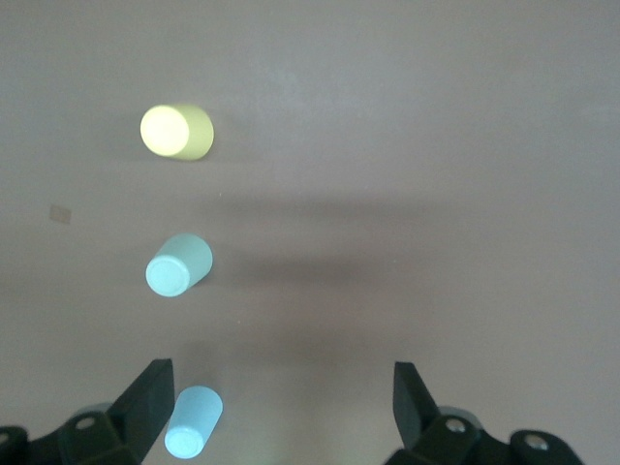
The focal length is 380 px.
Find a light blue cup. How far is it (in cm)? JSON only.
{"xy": [184, 261], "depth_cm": 48.2}
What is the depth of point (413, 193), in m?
0.54
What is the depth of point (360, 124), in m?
0.51
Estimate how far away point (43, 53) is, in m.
0.49
